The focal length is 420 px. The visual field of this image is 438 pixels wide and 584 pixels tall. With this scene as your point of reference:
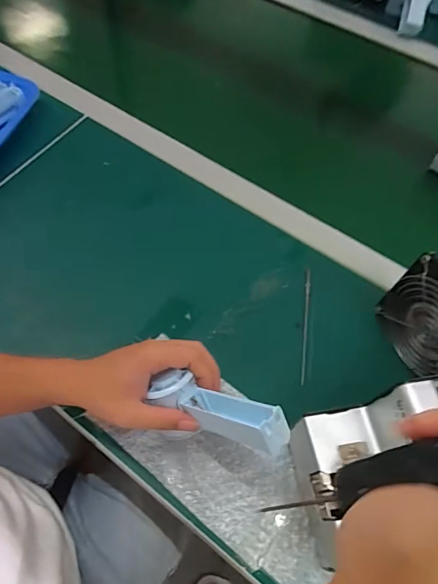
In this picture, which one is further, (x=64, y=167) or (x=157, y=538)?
(x=64, y=167)

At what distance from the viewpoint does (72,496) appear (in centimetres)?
50.7

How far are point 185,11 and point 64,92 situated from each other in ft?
1.548

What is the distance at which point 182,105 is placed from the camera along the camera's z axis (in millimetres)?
1207

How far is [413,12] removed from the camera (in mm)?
779

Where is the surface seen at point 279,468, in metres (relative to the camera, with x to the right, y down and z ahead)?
(0.058, 0.175, 0.409)

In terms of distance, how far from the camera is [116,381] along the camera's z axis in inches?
14.22

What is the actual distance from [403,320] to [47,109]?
586 mm

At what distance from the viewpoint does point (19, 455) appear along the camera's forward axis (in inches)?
20.43

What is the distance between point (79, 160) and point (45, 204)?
0.084m

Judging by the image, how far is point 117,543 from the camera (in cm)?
48.4

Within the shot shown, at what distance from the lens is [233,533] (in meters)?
0.380

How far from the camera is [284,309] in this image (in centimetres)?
50.3

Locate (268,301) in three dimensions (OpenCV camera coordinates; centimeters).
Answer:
(5.6, 1.4, 50.8)

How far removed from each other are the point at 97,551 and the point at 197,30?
3.448ft

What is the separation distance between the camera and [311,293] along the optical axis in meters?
0.516

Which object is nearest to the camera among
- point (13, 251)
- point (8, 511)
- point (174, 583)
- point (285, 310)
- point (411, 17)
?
point (8, 511)

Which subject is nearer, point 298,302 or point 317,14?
point 298,302

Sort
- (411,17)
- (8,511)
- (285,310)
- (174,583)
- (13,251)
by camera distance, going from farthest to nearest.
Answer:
(174,583)
(411,17)
(13,251)
(285,310)
(8,511)

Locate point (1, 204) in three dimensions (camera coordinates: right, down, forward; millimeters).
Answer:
(-326, -128, 600)

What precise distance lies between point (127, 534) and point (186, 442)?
188 mm

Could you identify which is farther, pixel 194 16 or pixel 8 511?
pixel 194 16

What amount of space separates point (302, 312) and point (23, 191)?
442 millimetres
